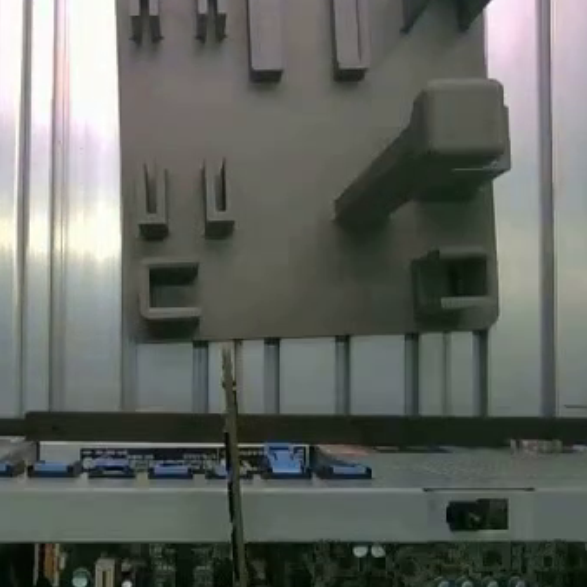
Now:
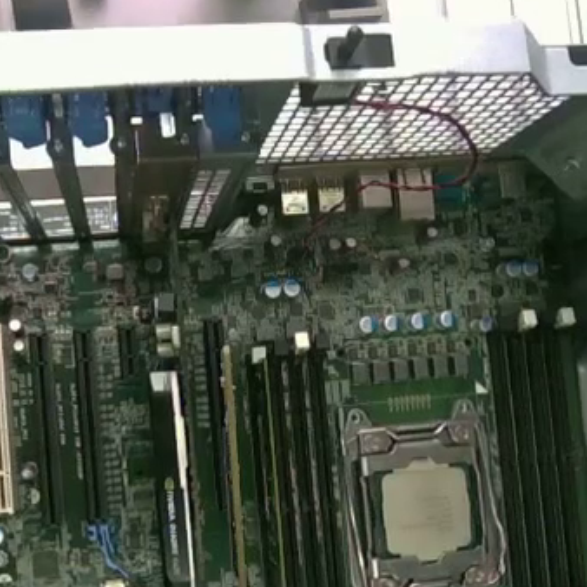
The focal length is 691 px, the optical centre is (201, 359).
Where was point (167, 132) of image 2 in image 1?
hidden
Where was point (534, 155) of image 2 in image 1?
out of view
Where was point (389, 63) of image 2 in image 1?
[505, 526]
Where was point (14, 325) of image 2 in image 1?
[125, 567]
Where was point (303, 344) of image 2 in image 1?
out of view
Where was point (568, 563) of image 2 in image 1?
out of view
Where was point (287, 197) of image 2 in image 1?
hidden
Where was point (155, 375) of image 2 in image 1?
out of view
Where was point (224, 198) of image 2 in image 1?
hidden
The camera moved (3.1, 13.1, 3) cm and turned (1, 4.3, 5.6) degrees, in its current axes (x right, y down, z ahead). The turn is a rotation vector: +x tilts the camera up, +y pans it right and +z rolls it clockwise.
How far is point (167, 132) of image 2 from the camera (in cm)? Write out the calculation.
Same point in image 1: hidden, so can't triangulate
Estimated depth ≈ 22.3 cm
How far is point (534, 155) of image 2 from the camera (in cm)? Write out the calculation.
Same point in image 1: out of view, so can't triangulate
Estimated depth ≈ 30.4 cm
